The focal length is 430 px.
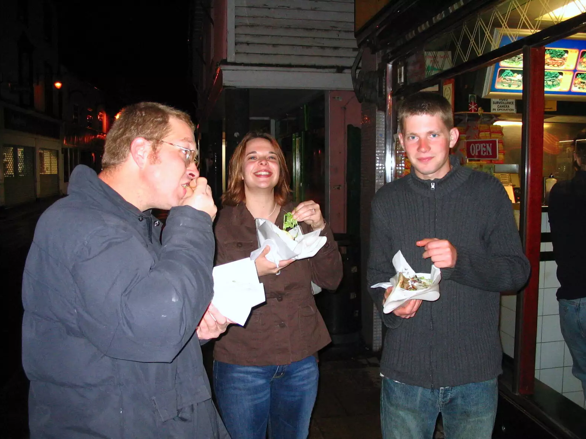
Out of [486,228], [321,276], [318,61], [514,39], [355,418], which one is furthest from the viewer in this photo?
[318,61]

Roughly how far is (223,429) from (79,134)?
124 ft

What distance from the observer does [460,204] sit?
222 cm

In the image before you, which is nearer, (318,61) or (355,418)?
(355,418)

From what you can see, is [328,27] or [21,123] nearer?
[328,27]

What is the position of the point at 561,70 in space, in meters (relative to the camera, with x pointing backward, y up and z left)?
(-4.22, 1.46, -2.63)

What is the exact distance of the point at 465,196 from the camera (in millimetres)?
2232

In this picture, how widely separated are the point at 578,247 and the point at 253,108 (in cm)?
793

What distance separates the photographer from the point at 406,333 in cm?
228

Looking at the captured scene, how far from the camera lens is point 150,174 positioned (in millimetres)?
1680

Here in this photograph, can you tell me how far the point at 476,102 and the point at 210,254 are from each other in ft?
15.1

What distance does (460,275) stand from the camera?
2049 mm

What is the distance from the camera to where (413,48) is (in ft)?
14.5

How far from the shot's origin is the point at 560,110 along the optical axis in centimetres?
530

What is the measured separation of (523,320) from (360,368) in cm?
243

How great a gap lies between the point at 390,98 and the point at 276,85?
2.69 meters

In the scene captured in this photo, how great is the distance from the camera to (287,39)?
7133 millimetres

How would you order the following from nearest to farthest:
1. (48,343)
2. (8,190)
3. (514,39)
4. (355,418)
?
(48,343), (514,39), (355,418), (8,190)

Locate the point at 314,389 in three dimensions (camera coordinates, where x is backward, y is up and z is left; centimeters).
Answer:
(-260, -103, -13)

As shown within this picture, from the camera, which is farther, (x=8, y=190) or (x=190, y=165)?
(x=8, y=190)

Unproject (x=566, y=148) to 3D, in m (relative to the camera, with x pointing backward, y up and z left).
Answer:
(-4.59, 0.76, -2.92)

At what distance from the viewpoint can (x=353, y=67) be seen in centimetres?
568

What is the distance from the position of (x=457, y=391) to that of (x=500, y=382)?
1620 mm
